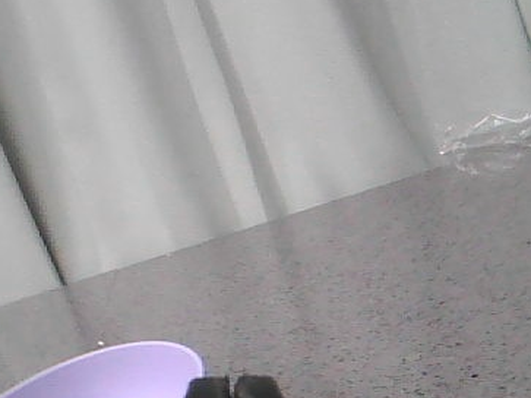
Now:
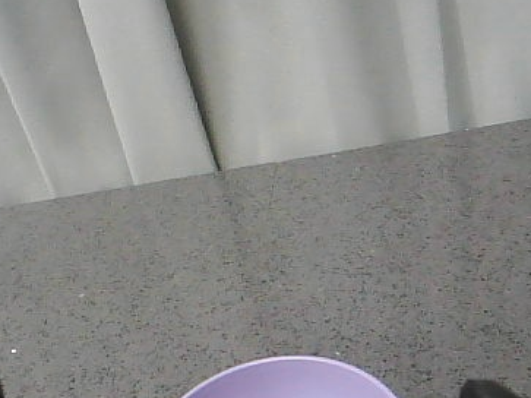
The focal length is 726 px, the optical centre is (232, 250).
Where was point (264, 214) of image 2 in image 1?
[103, 304]
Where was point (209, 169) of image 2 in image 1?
[55, 285]
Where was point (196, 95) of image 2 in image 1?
[34, 217]
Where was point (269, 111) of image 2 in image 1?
[105, 224]
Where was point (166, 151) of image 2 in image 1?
[9, 273]
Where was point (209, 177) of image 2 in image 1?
[54, 292]
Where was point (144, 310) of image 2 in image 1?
out of view
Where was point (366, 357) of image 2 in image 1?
hidden
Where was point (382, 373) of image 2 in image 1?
hidden
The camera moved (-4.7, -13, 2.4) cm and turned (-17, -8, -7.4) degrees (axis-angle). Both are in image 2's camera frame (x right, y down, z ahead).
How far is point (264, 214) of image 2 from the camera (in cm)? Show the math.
Match in image 1: (103, 304)
Lens distortion: small
With the camera's turn undone = (103, 304) rotated by (17, 8, 7.4) degrees = (212, 76)
Parallax in y = 76 - 214 = -138 px
Pixels from centre = 76 - 250 = -174 px
Depth = (focal length * move down - pixels from centre * move ahead) / parallax = (726 * (-13) - (-174) * 2.4) / (-138) = (-9438 - (-417.6)) / (-138) = -9020.4 / (-138) = 65.4 cm
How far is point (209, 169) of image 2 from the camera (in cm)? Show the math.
Match in image 1: (55, 285)
Lens distortion: small
With the camera's turn undone = (55, 285) rotated by (17, 8, 7.4) degrees = (167, 51)
Parallax in y = 51 - 169 = -118 px
Pixels from centre = 51 - 250 = -199 px
Depth = (focal length * move down - pixels from centre * move ahead) / parallax = (726 * (-13) - (-199) * 2.4) / (-118) = (-9438 - (-477.6)) / (-118) = -8960.4 / (-118) = 75.9 cm
